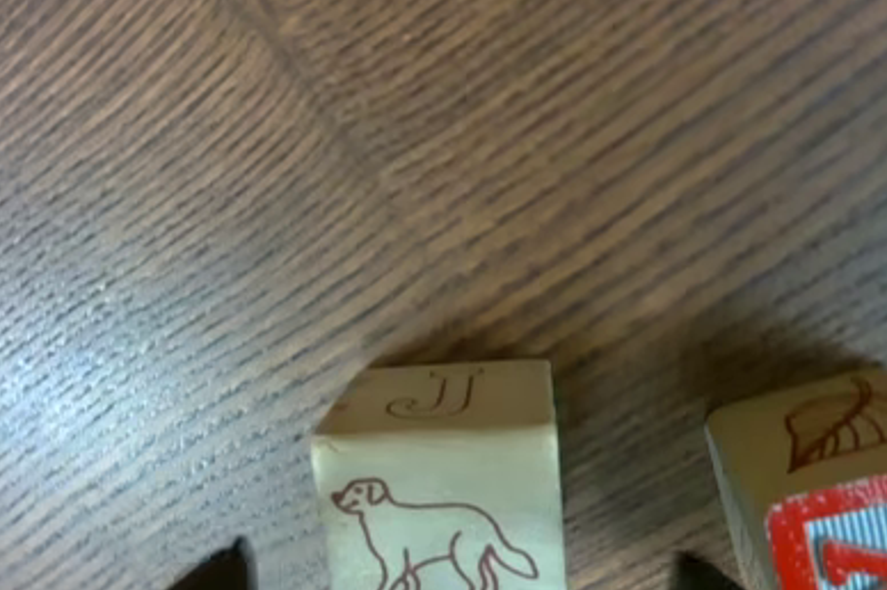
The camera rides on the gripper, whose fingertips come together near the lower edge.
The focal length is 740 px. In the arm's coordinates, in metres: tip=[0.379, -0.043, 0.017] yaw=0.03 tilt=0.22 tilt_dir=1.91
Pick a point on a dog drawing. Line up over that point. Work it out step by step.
Dog drawing: at (417, 533)
Going straight down, the gripper lands at: (457, 586)
Gap right in the picture ≈ -0.005 m
Gap up in the picture ≈ 0.008 m
Picture right, in the arm's axes = (cos(yaw), sin(yaw)) = (cos(0.03), sin(0.03)) = (1.000, 0.030)
Picture up, in the arm's axes = (-sin(yaw), cos(yaw)) = (-0.030, 1.000)
Move = gap right · picture right + gap up · picture up = -0.005 · (1.000, 0.030) + 0.008 · (-0.030, 1.000) = (-0.005, 0.008) m
Target = tip + move = (0.379, -0.043) + (-0.005, 0.008) = (0.374, -0.035) m
Length of the move = √((-0.005)² + 0.008²) = 0.009 m
Already lined up (within 0.02 m)? 0.009 < 0.02, so yes
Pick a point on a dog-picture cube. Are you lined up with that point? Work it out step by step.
Dog-picture cube: at (433, 444)
Going straight down, the gripper lands at: (457, 586)
Gap right in the picture ≈ -0.002 m
Gap up in the picture ≈ 0.020 m
Picture right, in the arm's axes = (cos(yaw), sin(yaw)) = (cos(0.03), sin(0.03)) = (1.000, 0.030)
Picture up, in the arm's axes = (-sin(yaw), cos(yaw)) = (-0.030, 1.000)
Move = gap right · picture right + gap up · picture up = -0.002 · (1.000, 0.030) + 0.020 · (-0.030, 1.000) = (-0.003, 0.020) m
Target = tip + move = (0.379, -0.043) + (-0.003, 0.020) = (0.376, -0.023) m
Length of the move = √((-0.003)² + 0.020²) = 0.02022 m
Lined up (within 0.02 m)? 0.02022 ≥ 0.02, so no
